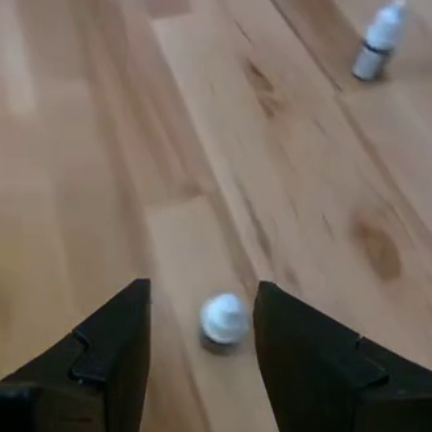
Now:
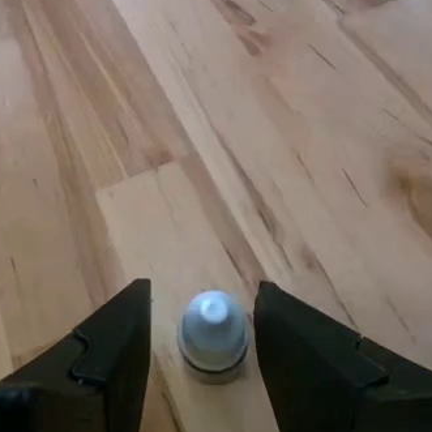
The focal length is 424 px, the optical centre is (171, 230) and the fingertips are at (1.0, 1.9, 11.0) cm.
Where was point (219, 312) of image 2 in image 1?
[232, 306]
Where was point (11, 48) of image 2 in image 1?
[83, 87]
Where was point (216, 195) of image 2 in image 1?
[231, 224]
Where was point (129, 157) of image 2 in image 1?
[171, 187]
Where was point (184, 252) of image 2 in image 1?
[206, 265]
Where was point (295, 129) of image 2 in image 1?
[293, 180]
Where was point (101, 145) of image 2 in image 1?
[150, 175]
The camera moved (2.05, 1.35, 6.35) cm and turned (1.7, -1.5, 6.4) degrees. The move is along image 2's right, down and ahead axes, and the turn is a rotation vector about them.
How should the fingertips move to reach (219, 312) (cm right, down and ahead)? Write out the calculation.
In image 1: (232, 306)
Lens distortion: small
Without the rotation = (232, 306) rotated by (-1.7, 1.5, -6.4) degrees = (253, 311)
Disparity in x = 253 - 219 = 34 px
Pixels from centre = 253 - 171 = 82 px
Depth = (focal length · move right - pixels from centre · move ahead) / disparity = (424 · 2.05 - 82 · 6.35) / 34 = (869.2 - 520.7) / 34 = 348.5 / 34 = 10.2 cm
Right of the camera = (x - centre x) · depth / focal length = (219 - 171) · 10.2 / 424 = 1.2 cm
Down from the camera = (y - centre y) · depth / focal length = (312 - 230) · 10.2 / 424 = 2.0 cm
From the fingertips = (right, down, depth) - fingertips = (1.2, 2.0, 10.2) - (1.0, 1.9, 11.0) = (0.2, 0.1, -0.8) cm
Would closing now pinch that exact spot? yes
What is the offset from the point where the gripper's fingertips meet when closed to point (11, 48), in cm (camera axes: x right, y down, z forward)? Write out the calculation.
In image 1: (83, 87)
Lens distortion: small
Without the rotation = (83, 87) rotated by (-1.7, 1.5, -6.4) degrees = (81, 111)
Disparity in x = 81 - 11 = 70 px
Pixels from centre = 81 - 171 = -90 px
Depth = (focal length · move right - pixels from centre · move ahead) / disparity = (424 · 2.05 - (-90) · 6.35) / 70 = (869.2 - (-571.5)) / 70 = 1440.7 / 70 = 20.6 cm
Right of the camera = (x - centre x) · depth / focal length = (11 - 171) · 20.6 / 424 = -7.8 cm
Down from the camera = (y - centre y) · depth / focal length = (48 - 230) · 20.6 / 424 = -8.8 cm
From the fingertips = (right, down, depth) - fingertips = (-7.8, -8.8, 20.6) - (1.0, 1.9, 11.0) = (-8.8, -10.7, 9.6) cm
Would closing now pinch that exact spot? no
